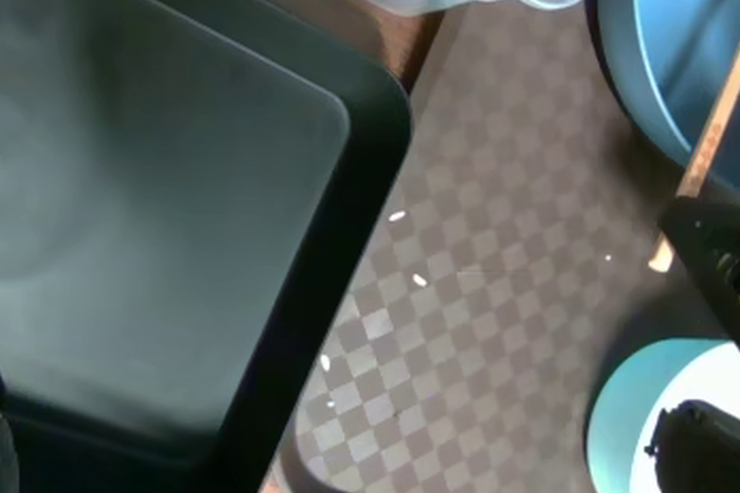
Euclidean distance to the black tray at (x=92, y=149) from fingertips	196 mm
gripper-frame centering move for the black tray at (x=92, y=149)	left: 90 mm, then down: 27 mm
